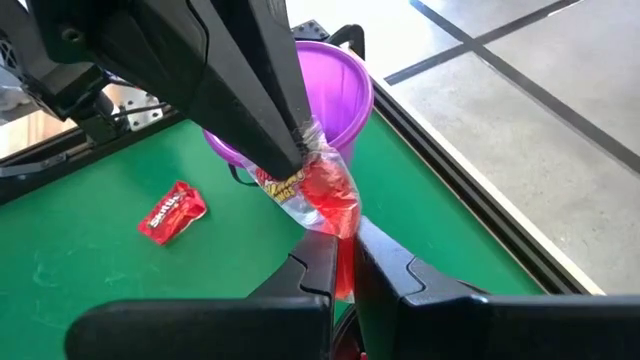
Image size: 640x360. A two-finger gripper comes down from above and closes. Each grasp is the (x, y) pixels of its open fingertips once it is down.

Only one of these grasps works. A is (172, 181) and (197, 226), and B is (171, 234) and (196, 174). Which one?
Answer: A

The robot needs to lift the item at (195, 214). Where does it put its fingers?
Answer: [[146, 242], [201, 190]]

